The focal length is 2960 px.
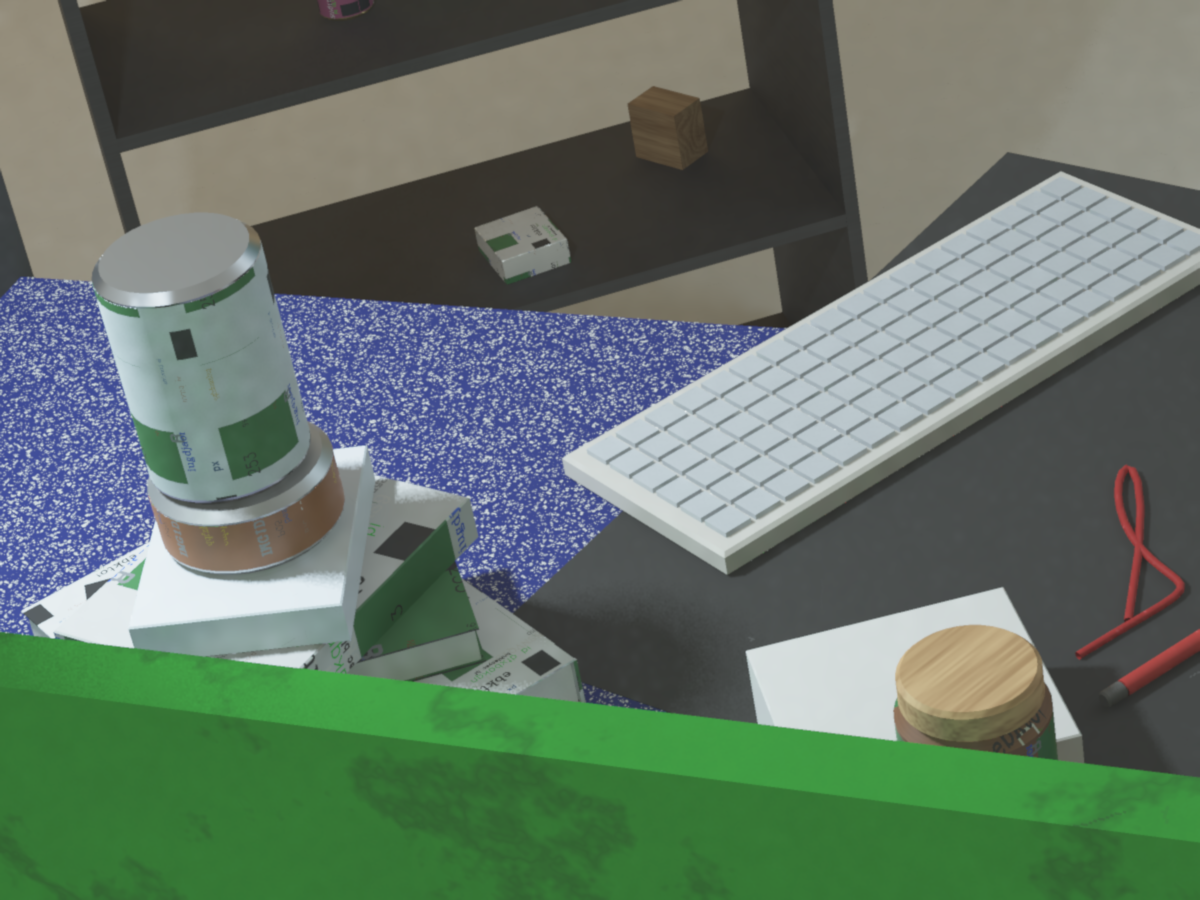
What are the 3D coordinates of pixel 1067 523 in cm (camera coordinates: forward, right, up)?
(141.6, 22.4, -3.5)

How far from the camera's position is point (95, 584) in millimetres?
1408

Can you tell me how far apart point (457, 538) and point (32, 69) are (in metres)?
3.005

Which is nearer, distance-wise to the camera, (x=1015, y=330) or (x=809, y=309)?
(x=1015, y=330)

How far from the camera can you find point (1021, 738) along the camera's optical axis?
1.132m

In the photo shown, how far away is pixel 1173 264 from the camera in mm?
1562

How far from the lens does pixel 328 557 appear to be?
1317 mm

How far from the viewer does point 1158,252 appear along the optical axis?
1.570m

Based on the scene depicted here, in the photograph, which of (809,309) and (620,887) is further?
(809,309)

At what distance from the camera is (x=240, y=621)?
1294 mm

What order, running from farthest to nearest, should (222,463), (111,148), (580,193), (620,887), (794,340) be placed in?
(580,193)
(111,148)
(794,340)
(222,463)
(620,887)

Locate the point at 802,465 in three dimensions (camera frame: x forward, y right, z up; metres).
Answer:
(1.461, 0.100, -0.008)

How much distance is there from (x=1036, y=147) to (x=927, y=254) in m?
2.030

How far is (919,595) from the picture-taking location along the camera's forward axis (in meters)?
1.389

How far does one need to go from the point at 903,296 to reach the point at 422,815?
2.988 feet

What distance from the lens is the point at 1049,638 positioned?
4.420 feet

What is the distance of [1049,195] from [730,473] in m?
0.296
